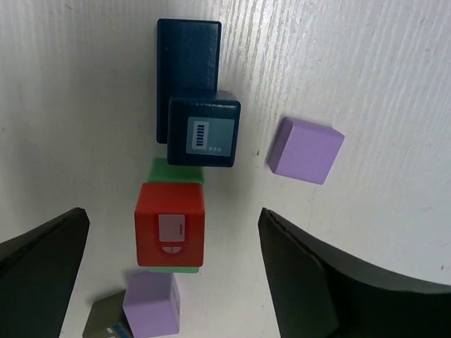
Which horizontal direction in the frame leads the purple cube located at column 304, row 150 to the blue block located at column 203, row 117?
left
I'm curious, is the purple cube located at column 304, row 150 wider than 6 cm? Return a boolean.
False
